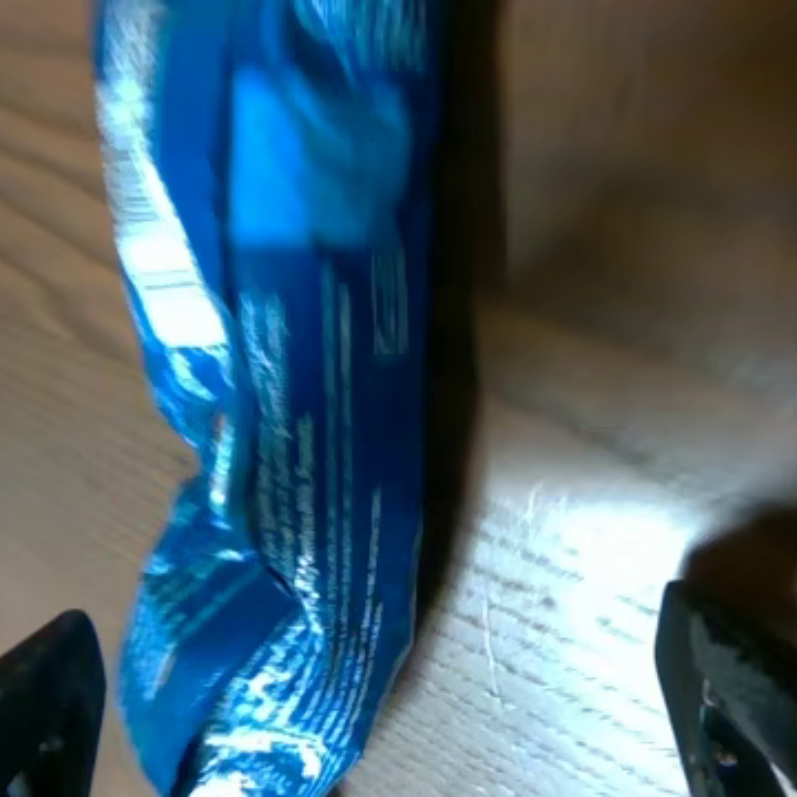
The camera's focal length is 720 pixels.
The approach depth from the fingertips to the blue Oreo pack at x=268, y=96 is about 0.011 metres.
